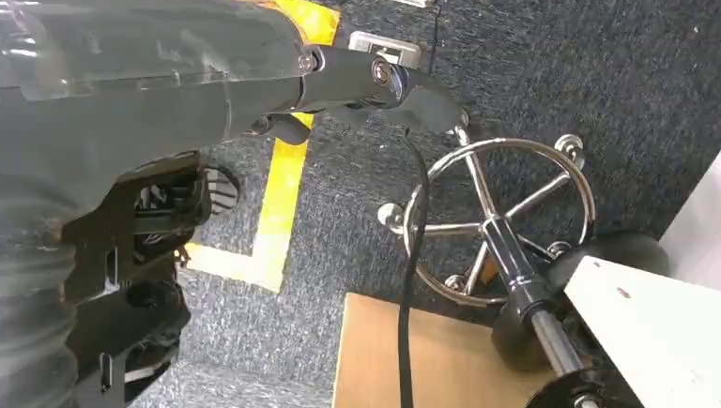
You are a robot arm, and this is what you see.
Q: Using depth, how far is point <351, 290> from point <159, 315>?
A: approximately 18.3 in
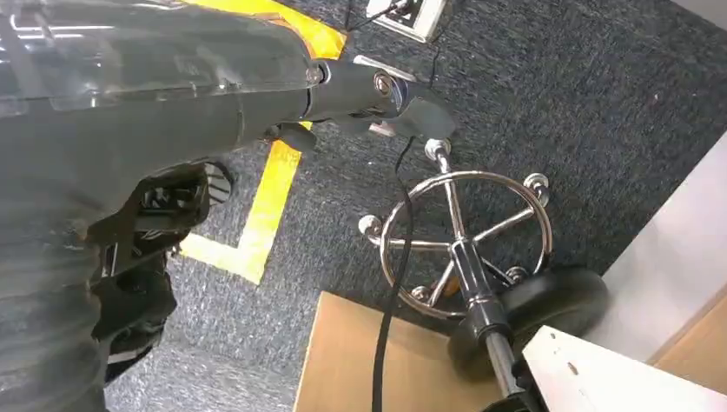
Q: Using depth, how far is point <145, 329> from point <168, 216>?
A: approximately 6.2 in
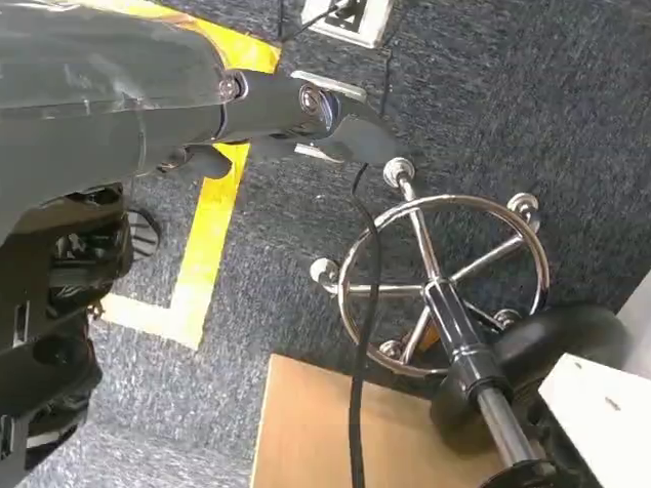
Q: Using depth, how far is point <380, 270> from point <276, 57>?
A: approximately 15.1 in
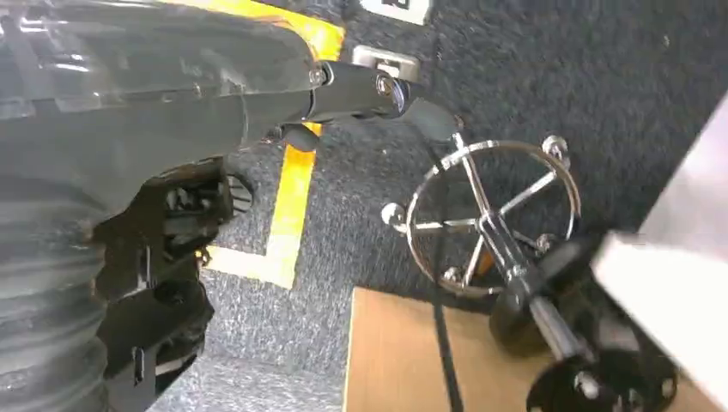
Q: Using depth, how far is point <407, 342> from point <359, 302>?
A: approximately 5.1 in
